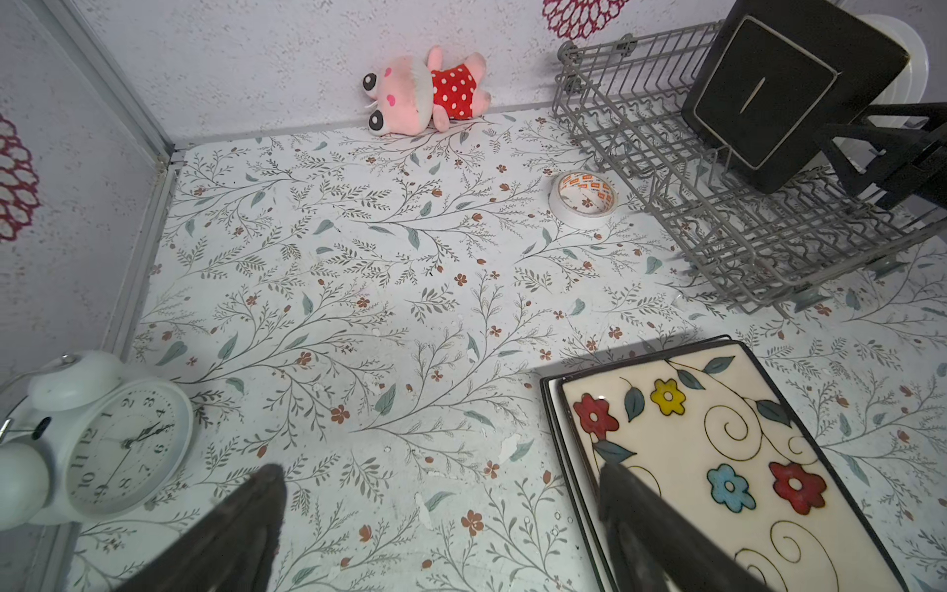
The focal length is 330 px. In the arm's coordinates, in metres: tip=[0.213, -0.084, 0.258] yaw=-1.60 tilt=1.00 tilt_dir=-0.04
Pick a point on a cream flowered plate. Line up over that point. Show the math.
Cream flowered plate: pixel (688, 416)
Spot straight below the gripper: (438, 496)
Offset right in the picture ≈ 0.245 m
Offset up in the picture ≈ 0.060 m
Picture right, in the arm's axes = (cos(yaw), sin(yaw)) = (cos(-1.60), sin(-1.60)) = (-0.029, -1.000)
Picture up, in the arm's axes = (-sin(yaw), cos(yaw)) = (1.000, -0.029)
Move = offset right * picture right + offset up * picture up = 0.245 * (-0.029, -1.000) + 0.060 * (1.000, -0.029) = (0.053, -0.247) m
Goal = tip + move = (0.213, -0.084) + (0.053, -0.247) = (0.266, -0.331) m
Distance to move = sqrt(0.053^2 + (-0.247)^2) = 0.253 m
Lined up already (within 0.02 m)? 0.253 >= 0.02, so no
